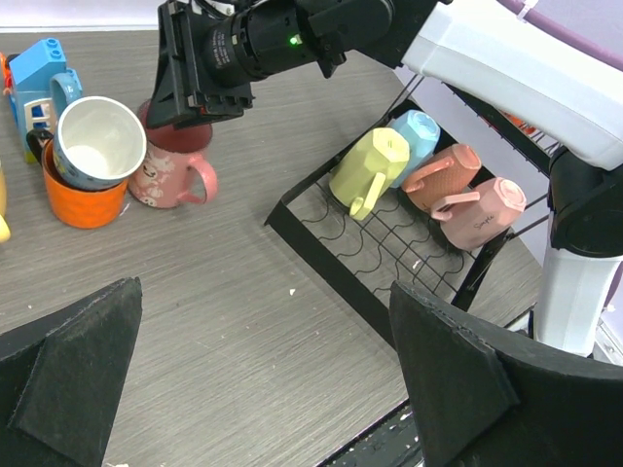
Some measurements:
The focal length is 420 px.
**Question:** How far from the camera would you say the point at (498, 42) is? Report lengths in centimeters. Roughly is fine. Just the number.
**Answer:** 29

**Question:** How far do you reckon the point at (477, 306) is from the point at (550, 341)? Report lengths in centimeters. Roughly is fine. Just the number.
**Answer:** 21

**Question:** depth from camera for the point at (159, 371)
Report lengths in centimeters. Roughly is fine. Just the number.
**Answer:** 44

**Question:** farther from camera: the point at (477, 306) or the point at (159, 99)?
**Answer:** point at (477, 306)

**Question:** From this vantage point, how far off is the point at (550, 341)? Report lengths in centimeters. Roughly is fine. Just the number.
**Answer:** 49

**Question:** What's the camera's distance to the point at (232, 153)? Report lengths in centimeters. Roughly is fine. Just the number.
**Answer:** 64

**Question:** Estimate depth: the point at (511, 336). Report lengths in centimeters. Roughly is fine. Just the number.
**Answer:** 10

